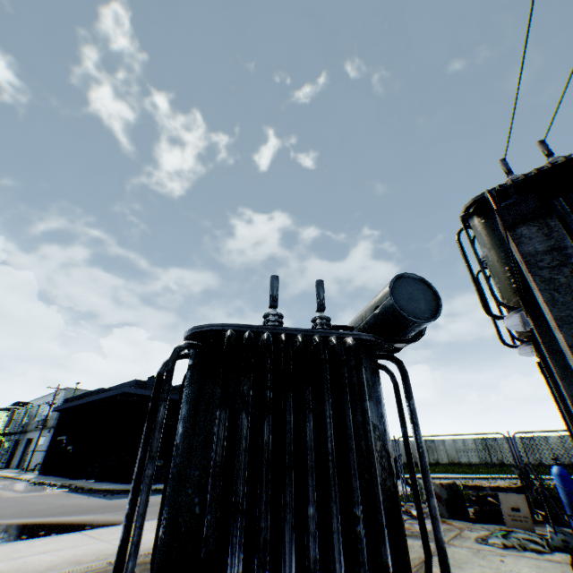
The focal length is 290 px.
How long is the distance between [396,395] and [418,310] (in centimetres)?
129

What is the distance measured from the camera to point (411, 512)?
8.92 m

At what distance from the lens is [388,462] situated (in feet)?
10.7

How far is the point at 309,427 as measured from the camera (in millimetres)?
2703

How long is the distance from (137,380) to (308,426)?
3348cm

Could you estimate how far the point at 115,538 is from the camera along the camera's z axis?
626 centimetres

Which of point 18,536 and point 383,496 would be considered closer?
point 383,496

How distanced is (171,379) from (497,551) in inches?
270

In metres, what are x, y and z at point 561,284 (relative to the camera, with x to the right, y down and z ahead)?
(2.01, -0.02, 2.09)

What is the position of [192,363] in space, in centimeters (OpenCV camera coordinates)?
(-120, 97, 362)

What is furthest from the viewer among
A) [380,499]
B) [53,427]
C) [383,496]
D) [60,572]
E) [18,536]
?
[53,427]

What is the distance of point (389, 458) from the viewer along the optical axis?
3.29m

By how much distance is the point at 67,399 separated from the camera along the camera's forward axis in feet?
105

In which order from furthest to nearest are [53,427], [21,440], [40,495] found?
[21,440], [53,427], [40,495]

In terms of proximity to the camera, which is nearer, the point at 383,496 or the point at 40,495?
the point at 383,496

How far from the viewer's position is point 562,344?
80.0 inches

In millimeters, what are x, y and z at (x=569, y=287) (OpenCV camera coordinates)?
(2032, 10, 2055)

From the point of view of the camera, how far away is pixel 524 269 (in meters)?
2.36

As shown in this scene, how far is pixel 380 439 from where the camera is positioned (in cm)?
335

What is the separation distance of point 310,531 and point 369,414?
1.10 m

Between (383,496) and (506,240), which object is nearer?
(506,240)

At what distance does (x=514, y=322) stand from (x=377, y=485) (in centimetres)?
491

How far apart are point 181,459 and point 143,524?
594mm
